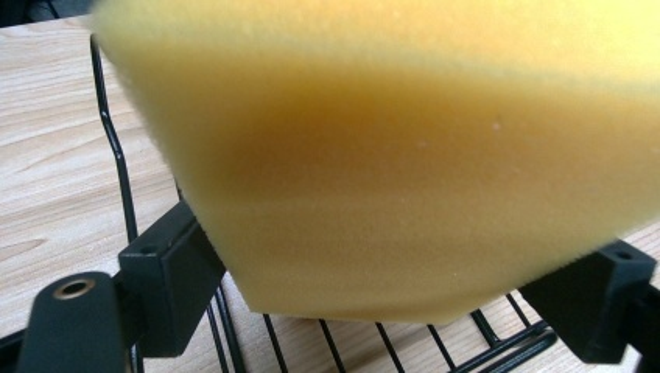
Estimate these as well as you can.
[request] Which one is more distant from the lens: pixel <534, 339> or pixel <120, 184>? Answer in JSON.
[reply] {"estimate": "pixel <120, 184>"}
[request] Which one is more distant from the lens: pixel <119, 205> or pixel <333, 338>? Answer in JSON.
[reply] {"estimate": "pixel <119, 205>"}
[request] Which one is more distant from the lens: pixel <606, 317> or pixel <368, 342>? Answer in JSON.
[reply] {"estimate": "pixel <368, 342>"}
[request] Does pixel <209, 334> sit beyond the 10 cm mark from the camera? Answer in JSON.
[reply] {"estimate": true}
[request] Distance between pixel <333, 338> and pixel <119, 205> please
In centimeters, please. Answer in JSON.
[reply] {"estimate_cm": 12.7}
